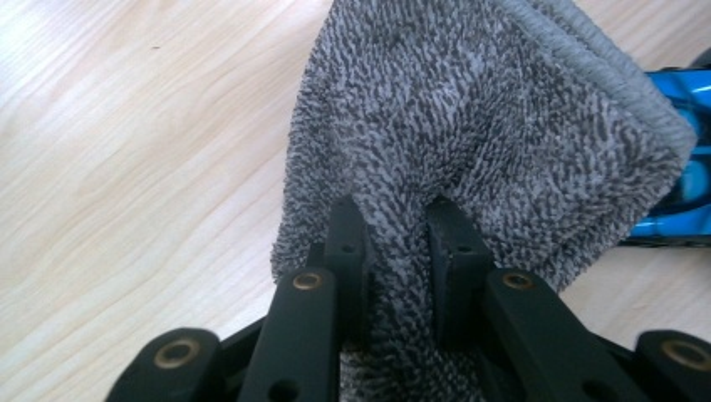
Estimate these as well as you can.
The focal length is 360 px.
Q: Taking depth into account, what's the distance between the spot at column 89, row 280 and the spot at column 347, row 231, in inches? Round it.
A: 7in
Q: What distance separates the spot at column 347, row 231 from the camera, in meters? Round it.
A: 0.08m
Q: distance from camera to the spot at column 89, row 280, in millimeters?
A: 180mm
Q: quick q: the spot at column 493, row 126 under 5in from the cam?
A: Yes
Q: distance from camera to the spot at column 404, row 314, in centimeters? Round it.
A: 8cm
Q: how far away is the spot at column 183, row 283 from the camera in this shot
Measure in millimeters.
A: 172mm
